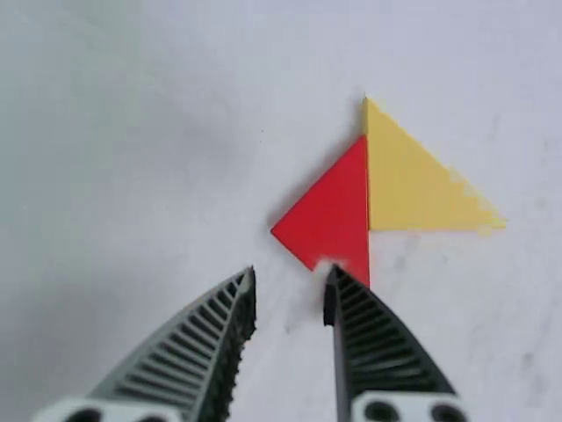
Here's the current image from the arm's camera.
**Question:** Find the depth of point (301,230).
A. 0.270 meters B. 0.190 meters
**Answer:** B

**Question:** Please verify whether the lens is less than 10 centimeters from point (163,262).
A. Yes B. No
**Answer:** B

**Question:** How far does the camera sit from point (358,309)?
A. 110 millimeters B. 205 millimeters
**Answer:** A

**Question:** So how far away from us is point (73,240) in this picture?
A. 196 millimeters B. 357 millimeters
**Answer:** A

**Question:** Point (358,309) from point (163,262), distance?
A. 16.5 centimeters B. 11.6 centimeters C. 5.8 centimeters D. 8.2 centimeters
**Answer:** B

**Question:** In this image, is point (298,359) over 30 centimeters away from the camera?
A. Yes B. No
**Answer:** B

